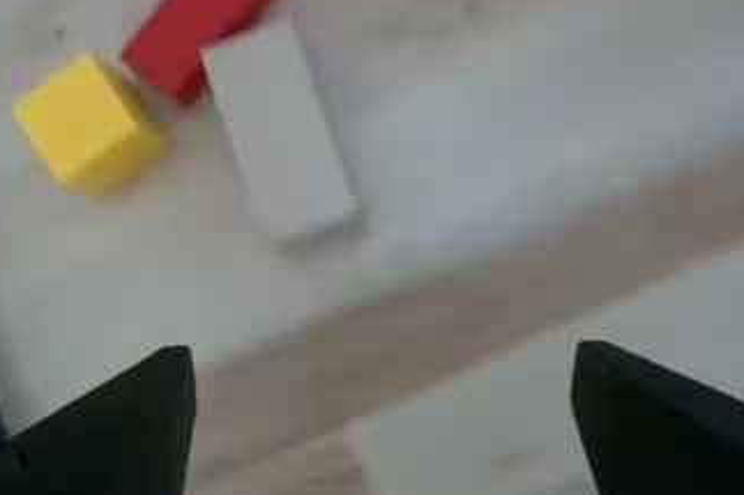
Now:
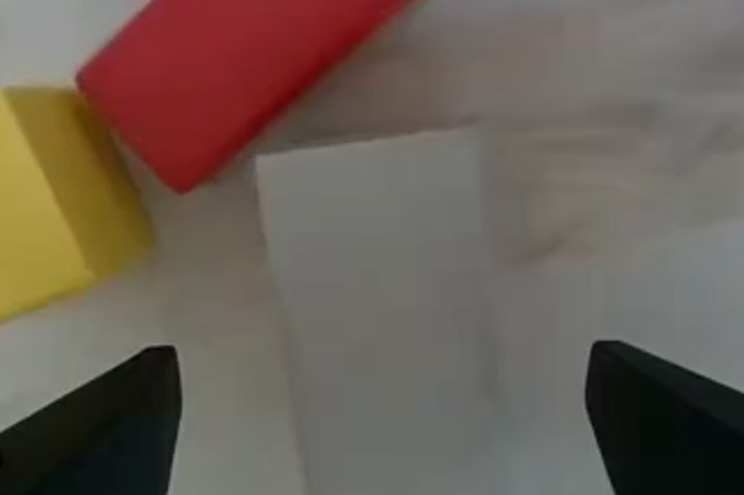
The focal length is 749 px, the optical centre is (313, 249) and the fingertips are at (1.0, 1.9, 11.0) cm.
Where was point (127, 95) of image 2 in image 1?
[147, 58]
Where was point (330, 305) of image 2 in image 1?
[251, 122]
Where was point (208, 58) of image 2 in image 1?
[182, 30]
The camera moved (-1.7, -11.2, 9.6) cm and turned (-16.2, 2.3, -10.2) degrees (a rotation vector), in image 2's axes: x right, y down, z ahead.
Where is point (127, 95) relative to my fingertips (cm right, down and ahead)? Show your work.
Match in image 1: (147, 58)
Lens distortion: small
Corrected for the turn = (147, 58) rotated by (16.2, -2.3, 10.2) degrees = (153, -230)
Parallax in y = -230 − 95 = -325 px
Pixels from centre = -230 − 249 = -479 px
Depth = (focal length × move down − pixels from centre × move ahead) / parallax = (749 × (-11.2) − (-479) × 9.6) / (-325) = (-8388.8 − (-4598.4)) / (-325) = -3790.4 / (-325) = 11.7 cm
Right of the camera = (x − centre x) × depth / focal length = (127 − 313) × 11.7 / 749 = -2.9 cm
Down from the camera = (y − centre y) × depth / focal length = (95 − 249) × 11.7 / 749 = -2.4 cm
From the fingertips = (right, down, depth) − fingertips = (-2.9, -2.4, 11.7) − (1.0, 1.9, 11.0) = (-3.9, -4.3, 0.7) cm
Is that point where the fingertips would close? no
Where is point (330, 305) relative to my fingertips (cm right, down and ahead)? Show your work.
Match in image 1: (251, 122)
Lens distortion: small
Corrected for the turn = (251, 122) rotated by (16.2, -2.3, 10.2) degrees = (259, -127)
Parallax in y = -127 − 305 = -432 px
Pixels from centre = -127 − 249 = -376 px
Depth = (focal length × move down − pixels from centre × move ahead) / parallax = (749 × (-11.2) − (-376) × 9.6) / (-432) = (-8388.8 − (-3609.6)) / (-432) = -4779.2 / (-432) = 11.1 cm
Right of the camera = (x − centre x) × depth / focal length = (330 − 313) × 11.1 / 749 = 0.3 cm
Down from the camera = (y − centre y) × depth / focal length = (305 − 249) × 11.1 / 749 = 0.8 cm
From the fingertips = (right, down, depth) − fingertips = (0.3, 0.8, 11.1) − (1.0, 1.9, 11.0) = (-0.7, -1.1, 0.1) cm
Is that point where the fingertips would close? maybe
